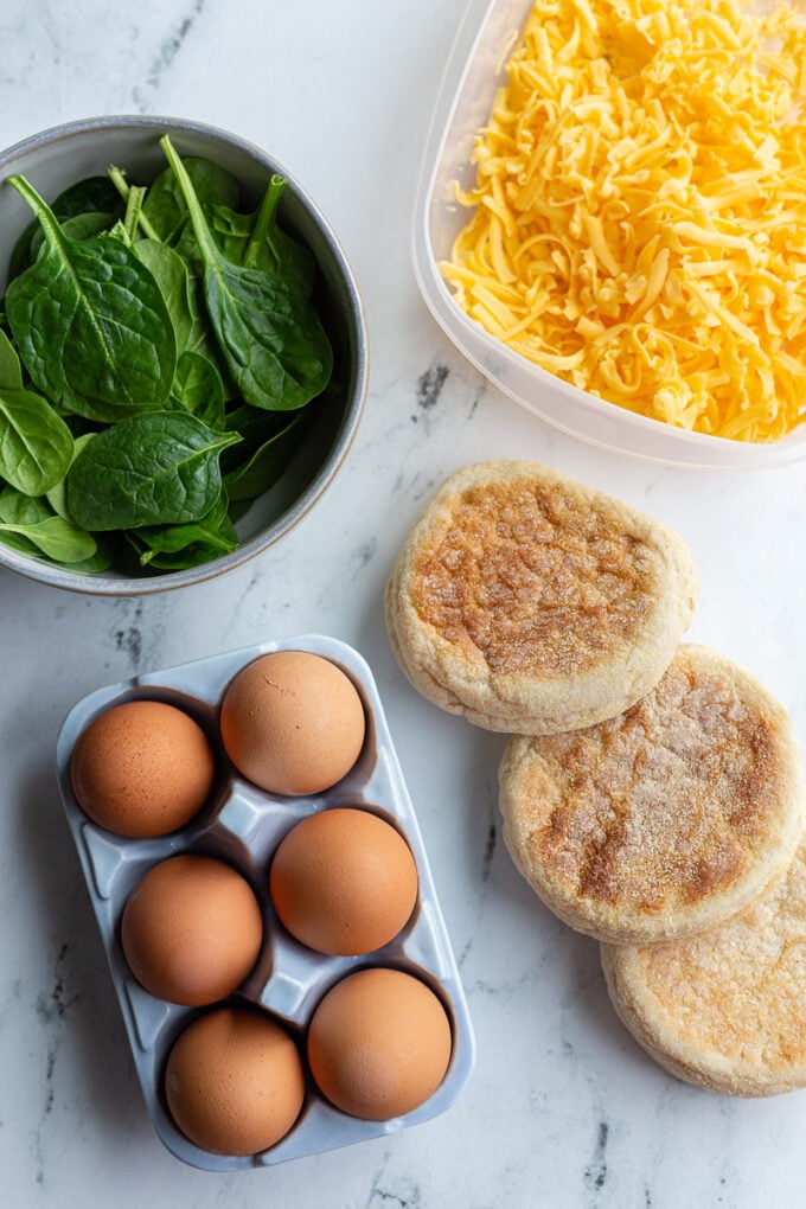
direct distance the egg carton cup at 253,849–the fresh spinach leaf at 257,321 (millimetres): 155
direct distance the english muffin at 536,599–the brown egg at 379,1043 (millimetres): 143
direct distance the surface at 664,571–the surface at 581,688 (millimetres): 45
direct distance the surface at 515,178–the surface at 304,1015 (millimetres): 264
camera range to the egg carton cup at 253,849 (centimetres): 46.8
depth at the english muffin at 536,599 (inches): 19.6
